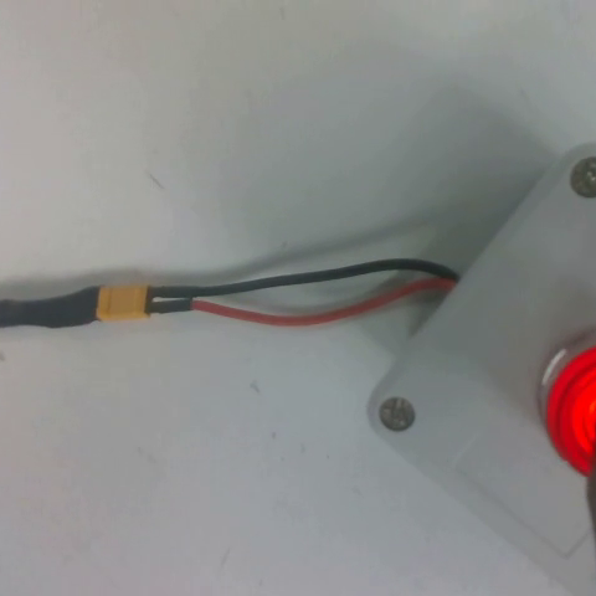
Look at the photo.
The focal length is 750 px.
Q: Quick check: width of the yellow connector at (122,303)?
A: Best guess: 1.1 centimeters.
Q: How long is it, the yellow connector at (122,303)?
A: around 1.5 centimeters
